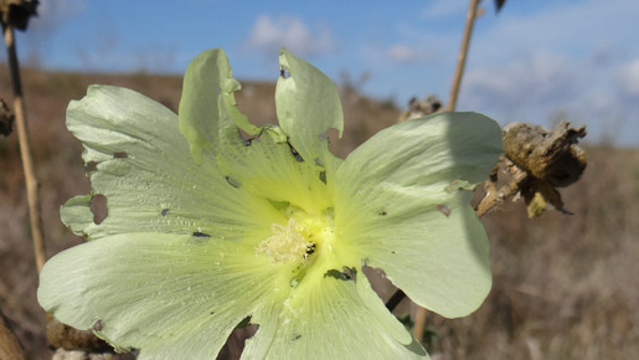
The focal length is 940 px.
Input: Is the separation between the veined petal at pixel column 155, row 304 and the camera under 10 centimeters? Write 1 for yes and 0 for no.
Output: 0
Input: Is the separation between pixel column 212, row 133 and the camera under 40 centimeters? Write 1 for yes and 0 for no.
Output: 1
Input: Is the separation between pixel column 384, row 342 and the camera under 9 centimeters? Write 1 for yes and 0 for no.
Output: 0
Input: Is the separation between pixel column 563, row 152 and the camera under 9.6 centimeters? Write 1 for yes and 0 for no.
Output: 0
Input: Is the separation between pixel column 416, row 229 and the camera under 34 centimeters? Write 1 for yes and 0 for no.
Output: 1
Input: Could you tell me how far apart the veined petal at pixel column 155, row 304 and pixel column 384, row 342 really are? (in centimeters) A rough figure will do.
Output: My estimate is 4 centimeters.
